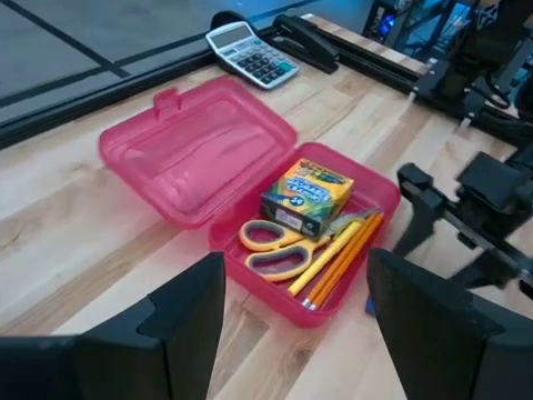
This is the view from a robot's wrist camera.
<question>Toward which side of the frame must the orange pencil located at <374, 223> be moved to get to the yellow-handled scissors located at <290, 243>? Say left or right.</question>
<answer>Left.</answer>
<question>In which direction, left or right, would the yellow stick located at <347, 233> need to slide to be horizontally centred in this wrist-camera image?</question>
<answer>Left.</answer>
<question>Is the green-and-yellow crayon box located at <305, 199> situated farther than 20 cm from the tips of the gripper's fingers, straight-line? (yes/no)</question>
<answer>Yes.</answer>
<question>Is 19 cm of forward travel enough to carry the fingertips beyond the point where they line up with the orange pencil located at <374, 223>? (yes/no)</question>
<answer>No.</answer>
